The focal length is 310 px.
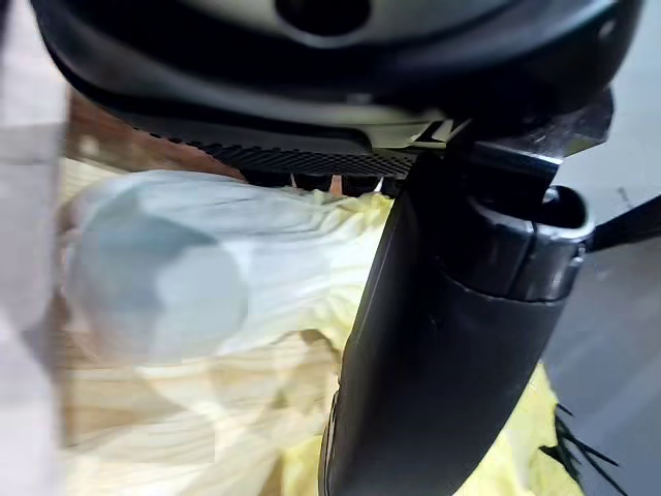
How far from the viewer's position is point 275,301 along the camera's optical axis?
12.4 centimetres

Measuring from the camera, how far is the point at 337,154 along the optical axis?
64mm

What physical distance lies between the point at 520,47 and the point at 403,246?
3.2 centimetres

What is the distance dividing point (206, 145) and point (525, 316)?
0.216 ft

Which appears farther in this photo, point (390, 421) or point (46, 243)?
point (46, 243)

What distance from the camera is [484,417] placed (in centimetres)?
6.1

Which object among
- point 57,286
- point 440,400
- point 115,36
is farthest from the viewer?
point 57,286

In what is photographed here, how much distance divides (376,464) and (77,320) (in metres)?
0.10

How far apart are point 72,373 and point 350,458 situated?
110 mm

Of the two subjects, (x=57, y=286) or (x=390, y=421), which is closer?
(x=390, y=421)

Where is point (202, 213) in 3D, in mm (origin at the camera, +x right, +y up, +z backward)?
(-50, 19, -111)

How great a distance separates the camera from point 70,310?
10.4 cm

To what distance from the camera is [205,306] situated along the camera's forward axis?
110 millimetres

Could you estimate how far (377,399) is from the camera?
6.5 centimetres

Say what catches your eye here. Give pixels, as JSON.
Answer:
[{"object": "napa cabbage", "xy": [269, 258]}]

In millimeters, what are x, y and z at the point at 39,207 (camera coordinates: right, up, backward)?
(-113, 22, -114)

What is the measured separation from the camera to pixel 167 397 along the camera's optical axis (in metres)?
0.13

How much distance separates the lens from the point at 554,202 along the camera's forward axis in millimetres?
53
